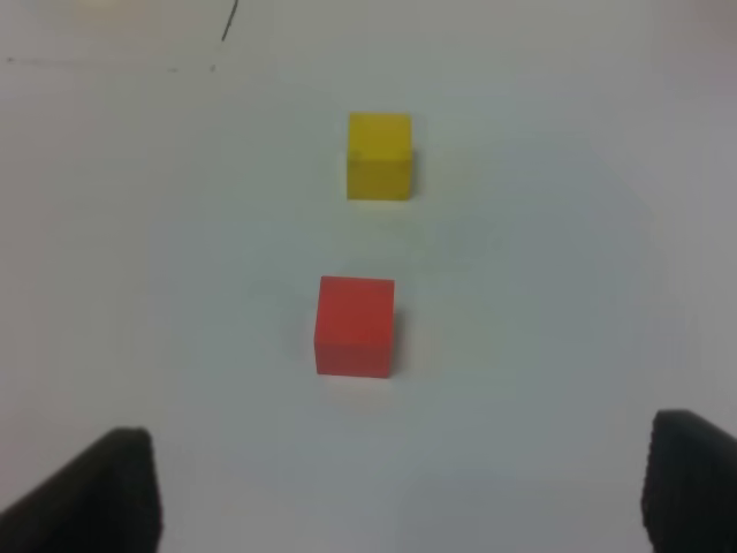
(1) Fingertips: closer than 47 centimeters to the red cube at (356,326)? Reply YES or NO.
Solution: YES
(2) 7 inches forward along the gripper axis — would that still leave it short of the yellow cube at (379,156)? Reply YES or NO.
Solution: YES
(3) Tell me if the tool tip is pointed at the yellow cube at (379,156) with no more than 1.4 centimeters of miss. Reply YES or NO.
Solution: NO
